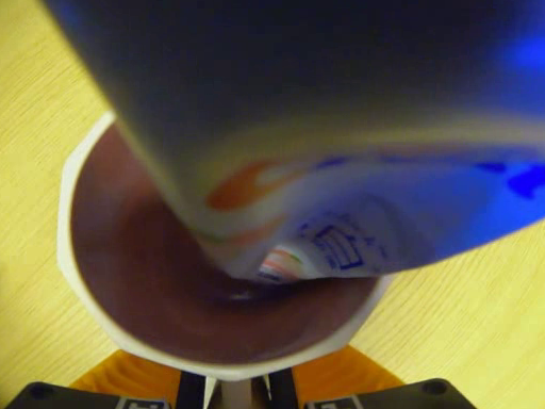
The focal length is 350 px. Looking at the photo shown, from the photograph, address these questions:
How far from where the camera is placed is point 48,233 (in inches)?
6.59

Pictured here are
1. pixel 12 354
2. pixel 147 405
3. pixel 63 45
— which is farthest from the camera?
pixel 63 45

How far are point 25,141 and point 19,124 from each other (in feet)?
0.056

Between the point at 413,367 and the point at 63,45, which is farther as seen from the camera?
the point at 63,45

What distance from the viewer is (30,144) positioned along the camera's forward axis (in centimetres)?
17.5

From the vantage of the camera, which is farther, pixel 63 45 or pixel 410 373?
pixel 63 45

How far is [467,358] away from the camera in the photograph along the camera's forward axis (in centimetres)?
16.4

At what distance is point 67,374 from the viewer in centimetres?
15.5

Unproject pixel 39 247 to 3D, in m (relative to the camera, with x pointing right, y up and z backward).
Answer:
(-0.133, -0.033, -0.166)

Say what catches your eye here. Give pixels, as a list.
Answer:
- tube (349,35)
- cup (145,292)

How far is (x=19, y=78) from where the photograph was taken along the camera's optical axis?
18.2cm

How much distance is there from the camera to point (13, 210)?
168mm

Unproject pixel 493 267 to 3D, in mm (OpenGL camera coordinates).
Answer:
(133, -47, -173)

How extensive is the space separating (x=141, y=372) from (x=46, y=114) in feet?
0.610

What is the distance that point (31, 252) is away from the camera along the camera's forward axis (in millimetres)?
165

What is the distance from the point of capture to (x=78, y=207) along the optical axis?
7.3 cm

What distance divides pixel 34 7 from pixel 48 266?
24.4cm

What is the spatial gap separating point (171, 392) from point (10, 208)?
171 mm
